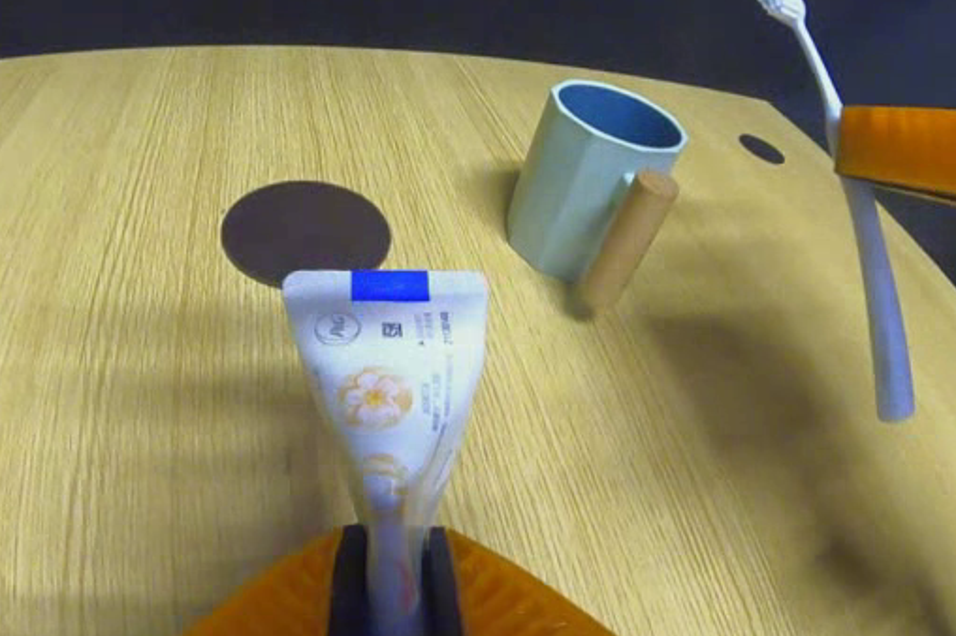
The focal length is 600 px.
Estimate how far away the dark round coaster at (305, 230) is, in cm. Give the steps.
Actual size ≈ 9.2 cm
Edges: (223, 246), (383, 213)
Size in pixels = √((383 − 223)² + (246 − 213)²) = 163 px
Depth = focal length × actual size ÷ size in pixels = 600 × 9.2 ÷ 163 = 33.9 cm
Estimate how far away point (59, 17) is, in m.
0.41
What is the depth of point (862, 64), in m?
0.54
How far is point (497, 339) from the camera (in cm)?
28.9
